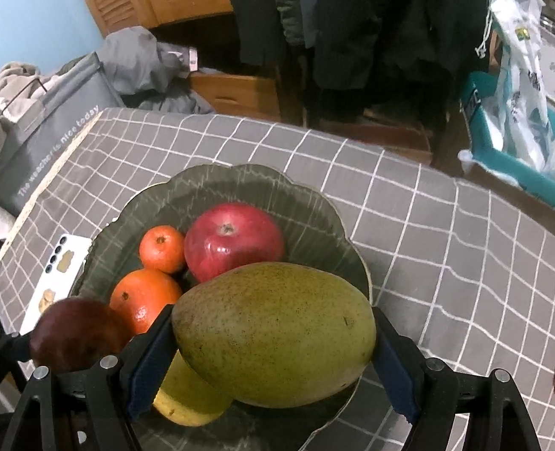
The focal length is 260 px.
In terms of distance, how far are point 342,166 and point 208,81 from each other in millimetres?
690

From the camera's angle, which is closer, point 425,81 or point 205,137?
point 205,137

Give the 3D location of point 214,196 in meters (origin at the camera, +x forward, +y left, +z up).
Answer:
(0.254, 0.062, 0.029)

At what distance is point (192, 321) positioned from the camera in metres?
0.088

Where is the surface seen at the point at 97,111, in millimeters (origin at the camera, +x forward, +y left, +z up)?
(393, 350, 233)

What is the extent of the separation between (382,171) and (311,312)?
0.184 m

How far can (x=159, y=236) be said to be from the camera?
204mm

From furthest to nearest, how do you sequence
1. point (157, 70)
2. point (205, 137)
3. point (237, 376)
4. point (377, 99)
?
point (377, 99)
point (157, 70)
point (205, 137)
point (237, 376)

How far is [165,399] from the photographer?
0.116 meters

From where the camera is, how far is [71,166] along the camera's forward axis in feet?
1.098

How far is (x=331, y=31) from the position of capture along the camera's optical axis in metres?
0.326

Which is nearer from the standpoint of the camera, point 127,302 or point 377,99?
point 127,302

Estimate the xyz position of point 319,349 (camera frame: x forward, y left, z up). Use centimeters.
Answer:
(7.8, -1.4, -4.0)

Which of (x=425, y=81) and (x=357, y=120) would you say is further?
(x=357, y=120)

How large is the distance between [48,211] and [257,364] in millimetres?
422

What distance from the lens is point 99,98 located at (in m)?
0.384

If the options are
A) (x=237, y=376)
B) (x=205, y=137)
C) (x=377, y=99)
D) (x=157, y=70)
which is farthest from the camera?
(x=377, y=99)

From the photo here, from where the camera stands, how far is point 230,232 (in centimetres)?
17.0

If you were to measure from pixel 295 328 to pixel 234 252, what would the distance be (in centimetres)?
9.5

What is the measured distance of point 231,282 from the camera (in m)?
0.095

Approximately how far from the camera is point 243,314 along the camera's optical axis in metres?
0.083

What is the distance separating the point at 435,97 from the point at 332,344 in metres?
0.568

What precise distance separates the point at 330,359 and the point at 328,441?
10.5 centimetres
